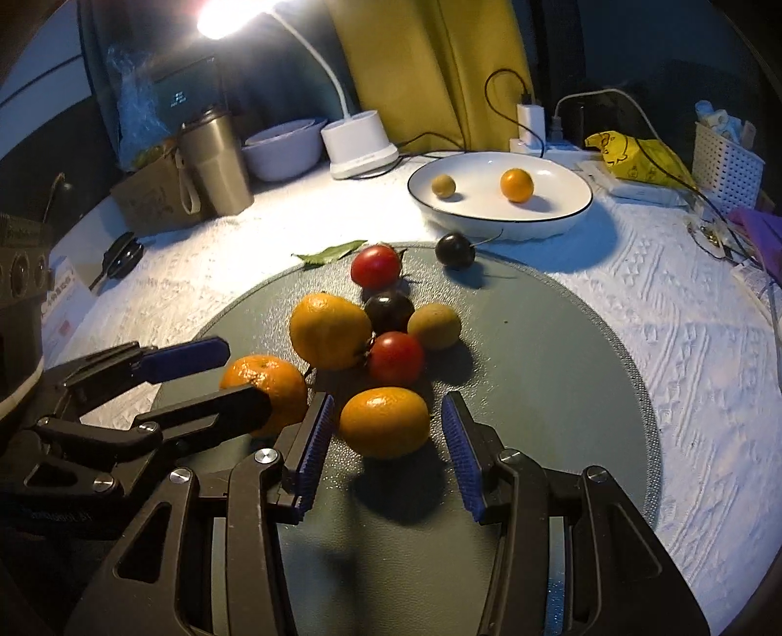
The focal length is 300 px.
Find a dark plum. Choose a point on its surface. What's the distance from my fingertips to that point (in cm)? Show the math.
Where the fingertips would meet: at (390, 403), depth ≈ 12.9 cm
Dark plum: at (455, 251), depth ≈ 19.1 cm
Forward = object depth − fingertip depth = 19.1 − 12.9 = 6.2 cm
Right of the fingertips ≈ 4.3 cm
Down from the fingertips ≈ -8.1 cm
Total distance = √(forward² + right² + down²) = √(6.2² + 4.3² + (-8.1)²) = 11.1 cm
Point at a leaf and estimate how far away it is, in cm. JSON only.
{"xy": [328, 255], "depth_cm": 25.2}
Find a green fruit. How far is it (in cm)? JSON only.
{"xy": [444, 186], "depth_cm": 26.9}
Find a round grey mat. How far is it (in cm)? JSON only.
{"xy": [562, 367], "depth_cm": 13.8}
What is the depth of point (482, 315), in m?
0.17
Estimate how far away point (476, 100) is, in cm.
33.4
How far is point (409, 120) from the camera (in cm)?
39.5
